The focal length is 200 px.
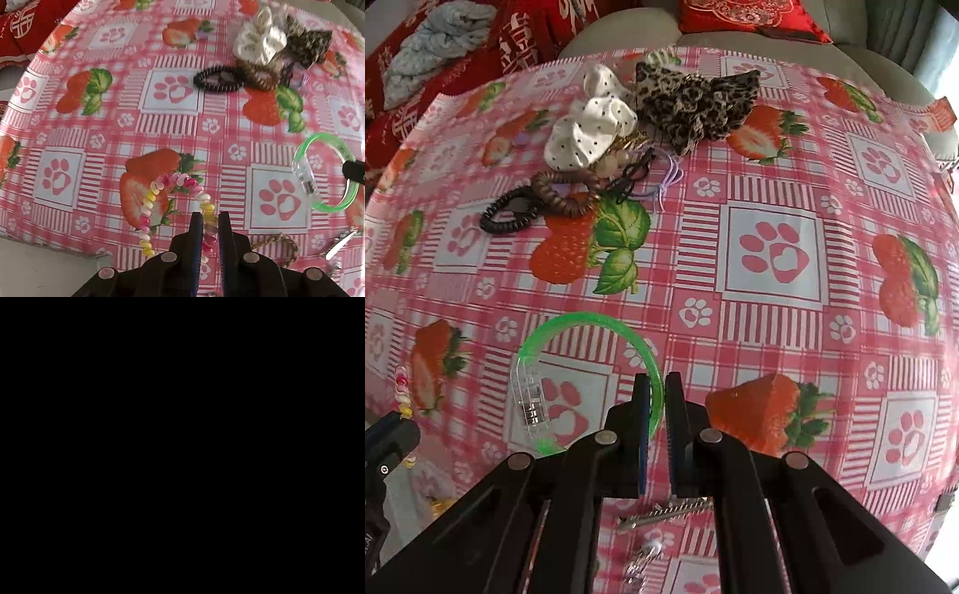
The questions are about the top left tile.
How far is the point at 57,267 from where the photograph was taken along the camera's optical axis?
16.4 cm

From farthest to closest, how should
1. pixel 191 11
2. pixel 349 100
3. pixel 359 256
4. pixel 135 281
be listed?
1. pixel 191 11
2. pixel 349 100
3. pixel 359 256
4. pixel 135 281

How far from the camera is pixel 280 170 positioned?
20.0 cm

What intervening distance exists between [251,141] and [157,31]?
23.9cm

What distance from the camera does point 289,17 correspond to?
0.23 m

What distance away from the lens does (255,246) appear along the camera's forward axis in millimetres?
169

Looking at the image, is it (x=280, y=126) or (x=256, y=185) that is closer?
(x=256, y=185)

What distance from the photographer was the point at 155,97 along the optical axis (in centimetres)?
24.1

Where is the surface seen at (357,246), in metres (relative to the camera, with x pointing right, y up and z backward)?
(0.212, -0.118, -0.156)

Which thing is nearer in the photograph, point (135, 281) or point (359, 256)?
point (135, 281)

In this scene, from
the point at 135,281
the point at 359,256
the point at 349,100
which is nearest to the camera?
the point at 135,281

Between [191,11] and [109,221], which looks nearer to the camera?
[109,221]

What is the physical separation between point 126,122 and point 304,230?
0.765 ft

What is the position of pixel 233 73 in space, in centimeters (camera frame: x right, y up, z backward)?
(6.2, 9.6, -24.0)

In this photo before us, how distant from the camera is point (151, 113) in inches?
9.17

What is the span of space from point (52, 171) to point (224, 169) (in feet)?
0.68

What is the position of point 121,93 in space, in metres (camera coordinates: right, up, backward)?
(-0.080, 0.071, -0.247)

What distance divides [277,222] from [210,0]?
415 mm

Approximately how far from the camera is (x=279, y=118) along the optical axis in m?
0.22

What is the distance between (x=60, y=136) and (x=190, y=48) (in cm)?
21.7

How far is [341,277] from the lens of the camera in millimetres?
145

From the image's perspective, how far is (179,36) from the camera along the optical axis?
11.28 inches

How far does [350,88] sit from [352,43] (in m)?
0.19
